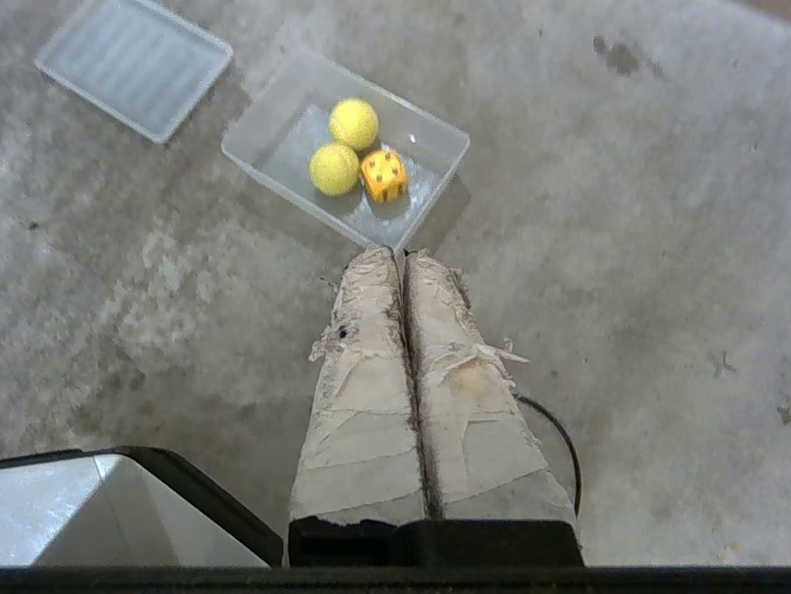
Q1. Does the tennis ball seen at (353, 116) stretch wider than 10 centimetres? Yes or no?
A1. No.

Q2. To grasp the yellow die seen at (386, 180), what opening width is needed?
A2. About 5.4 centimetres.

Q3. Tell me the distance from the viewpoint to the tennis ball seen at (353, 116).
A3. About 68.3 centimetres.

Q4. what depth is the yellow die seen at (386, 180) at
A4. About 66.7 centimetres.

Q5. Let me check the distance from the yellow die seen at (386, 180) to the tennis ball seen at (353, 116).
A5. About 9.7 centimetres.

